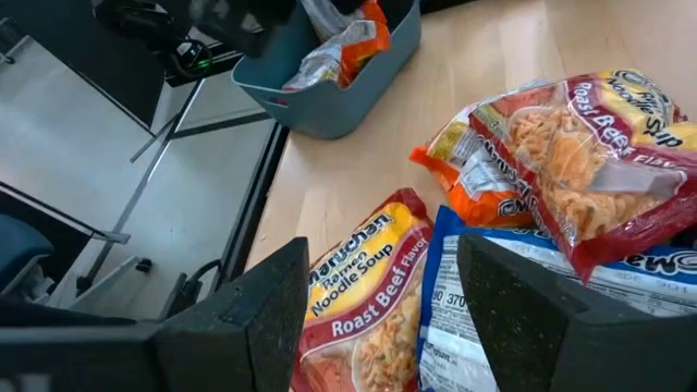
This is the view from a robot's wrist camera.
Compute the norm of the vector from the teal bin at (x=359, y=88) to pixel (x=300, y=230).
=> Somewhere around 15 cm.
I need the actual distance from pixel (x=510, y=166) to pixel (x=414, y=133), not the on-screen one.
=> Somewhere around 13 cm.
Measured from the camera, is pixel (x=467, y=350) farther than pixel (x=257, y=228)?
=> no
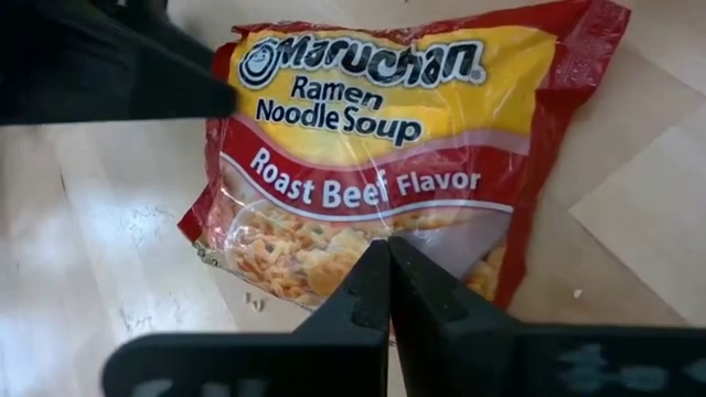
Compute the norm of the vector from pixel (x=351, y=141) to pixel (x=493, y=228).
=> Somewhere around 5 cm.
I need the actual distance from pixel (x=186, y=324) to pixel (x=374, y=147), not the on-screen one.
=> Somewhere around 13 cm.
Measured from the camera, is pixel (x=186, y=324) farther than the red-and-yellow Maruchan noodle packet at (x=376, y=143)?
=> yes
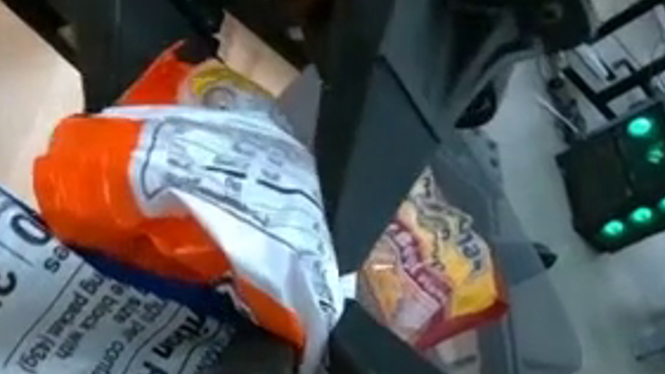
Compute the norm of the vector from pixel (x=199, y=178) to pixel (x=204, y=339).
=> Somewhere around 2 cm.
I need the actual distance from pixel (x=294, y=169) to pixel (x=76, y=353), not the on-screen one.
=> Somewhere around 4 cm.
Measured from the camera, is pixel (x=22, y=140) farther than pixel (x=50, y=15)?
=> yes
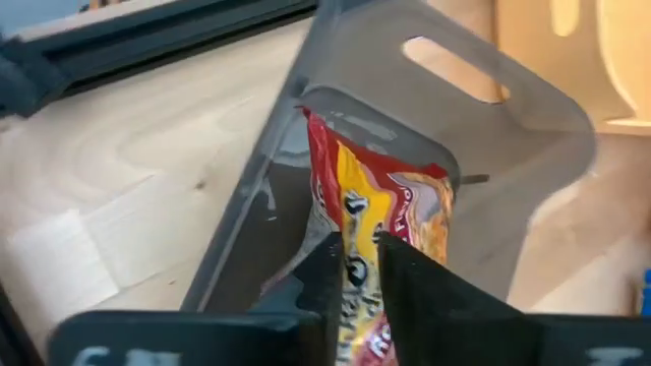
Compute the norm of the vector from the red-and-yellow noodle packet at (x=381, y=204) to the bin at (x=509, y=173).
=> Somewhere around 17 cm.
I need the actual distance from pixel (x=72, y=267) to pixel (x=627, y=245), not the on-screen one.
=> Somewhere around 38 cm.
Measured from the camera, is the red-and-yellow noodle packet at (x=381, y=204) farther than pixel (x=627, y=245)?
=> no
